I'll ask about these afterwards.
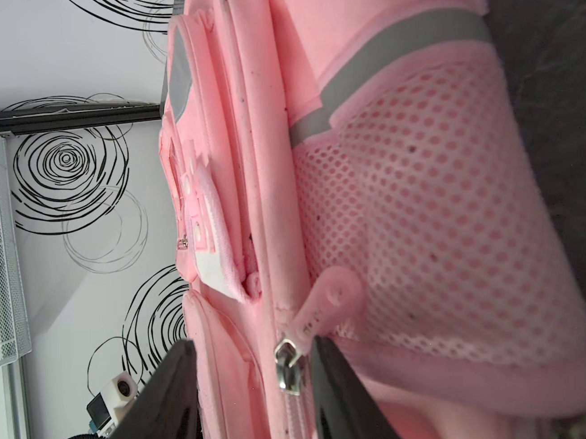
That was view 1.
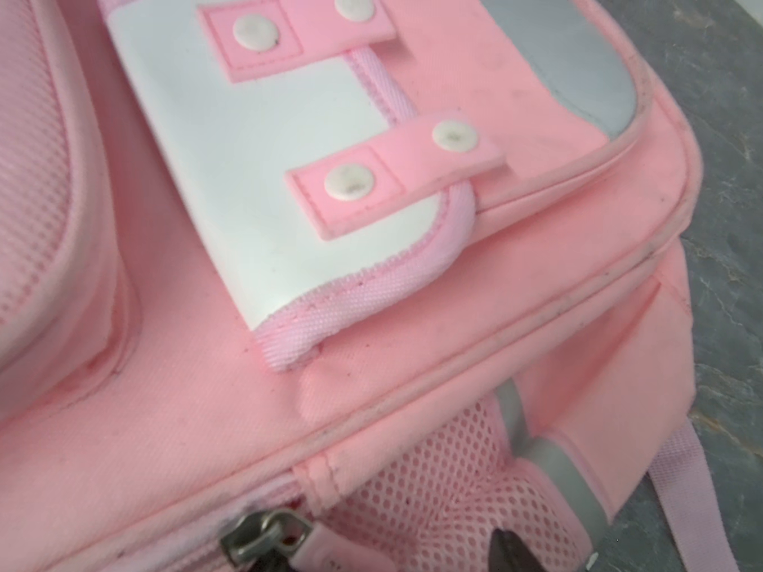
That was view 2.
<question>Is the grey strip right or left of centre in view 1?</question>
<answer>left</answer>
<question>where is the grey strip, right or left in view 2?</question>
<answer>right</answer>
